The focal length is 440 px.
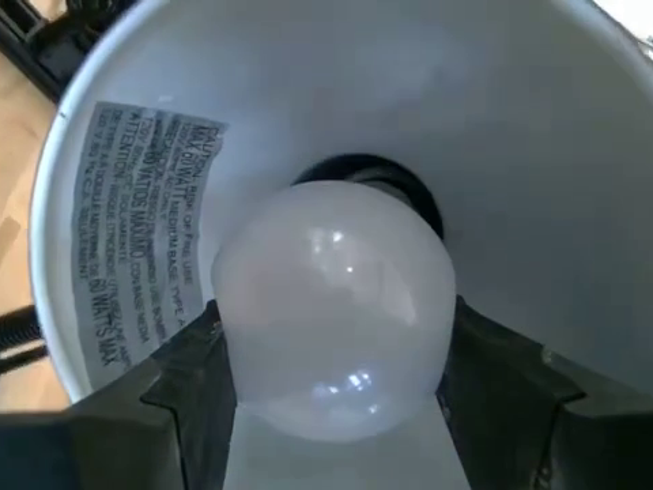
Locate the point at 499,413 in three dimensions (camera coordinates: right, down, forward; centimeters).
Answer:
(2.8, 2.7, 7.4)

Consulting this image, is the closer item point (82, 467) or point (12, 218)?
point (82, 467)

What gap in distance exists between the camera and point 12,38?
0.388 meters

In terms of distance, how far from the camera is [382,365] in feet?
0.283

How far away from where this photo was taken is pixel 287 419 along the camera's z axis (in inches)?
3.52

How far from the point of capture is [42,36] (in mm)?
407

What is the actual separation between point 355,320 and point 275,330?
16 mm

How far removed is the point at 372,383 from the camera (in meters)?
0.086

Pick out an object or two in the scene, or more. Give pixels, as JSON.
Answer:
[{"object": "white shade", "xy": [562, 204]}]

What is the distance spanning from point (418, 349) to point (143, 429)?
5.4 cm

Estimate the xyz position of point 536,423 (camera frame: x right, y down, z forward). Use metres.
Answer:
(0.030, 0.026, 0.065)

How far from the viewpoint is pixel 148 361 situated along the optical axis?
0.069 meters

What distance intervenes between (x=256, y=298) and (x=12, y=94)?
0.444 metres

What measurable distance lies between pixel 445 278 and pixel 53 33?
0.485 meters

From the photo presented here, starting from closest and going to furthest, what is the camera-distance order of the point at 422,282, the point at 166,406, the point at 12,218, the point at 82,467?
the point at 82,467
the point at 166,406
the point at 422,282
the point at 12,218

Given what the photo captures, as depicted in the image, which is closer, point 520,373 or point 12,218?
point 520,373

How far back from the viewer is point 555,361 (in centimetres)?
7.5

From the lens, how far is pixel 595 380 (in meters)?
0.069
